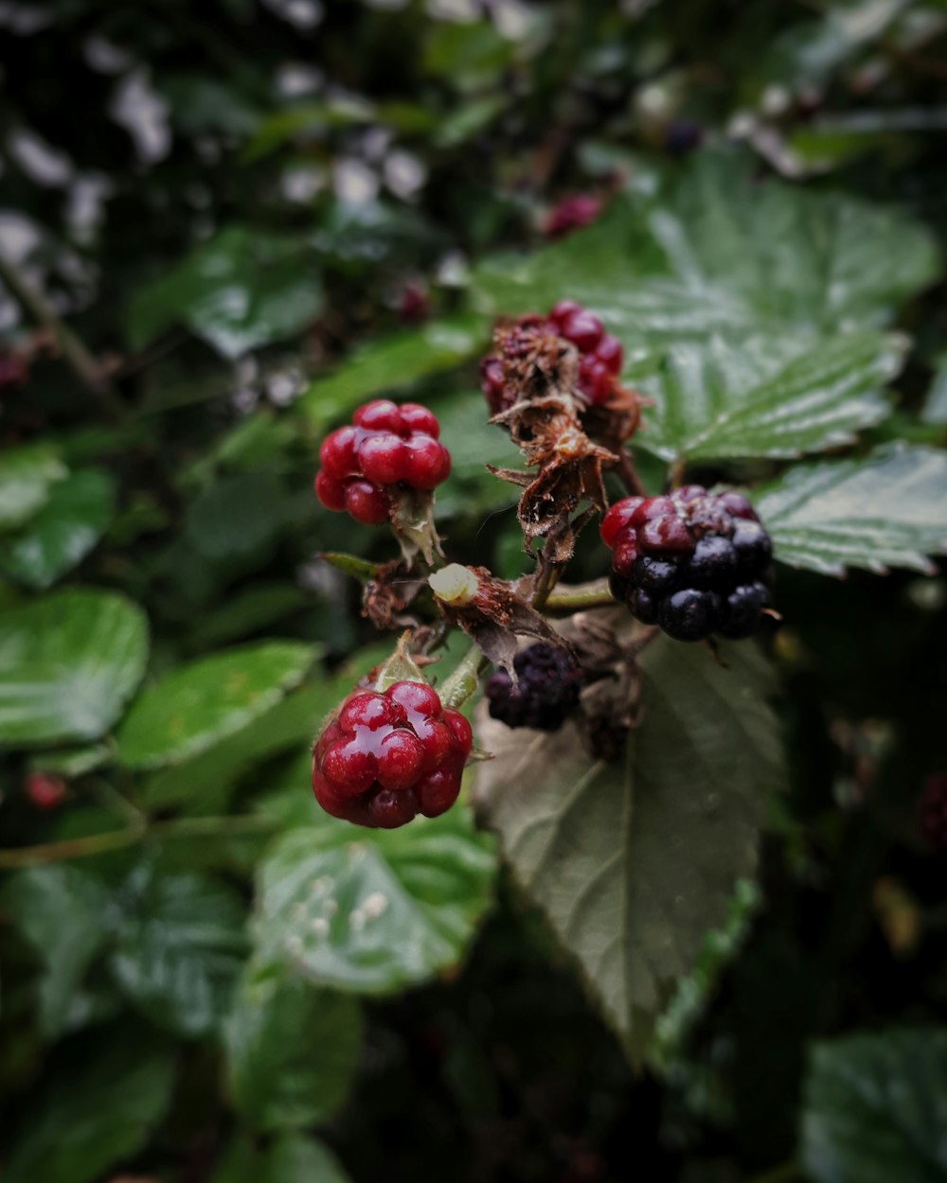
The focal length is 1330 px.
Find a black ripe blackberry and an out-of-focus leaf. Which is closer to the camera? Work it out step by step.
Black ripe blackberry: pixel (690, 562), depth: about 11.5 cm
Out-of-focus leaf: pixel (642, 822), depth: about 13.9 cm
Comparison: 11.5 < 13.9
Closer: black ripe blackberry
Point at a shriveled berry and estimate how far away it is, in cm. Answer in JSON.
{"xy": [536, 689], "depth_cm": 12.8}
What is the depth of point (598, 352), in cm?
13.5
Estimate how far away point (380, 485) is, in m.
0.122
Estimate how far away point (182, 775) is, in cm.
20.5
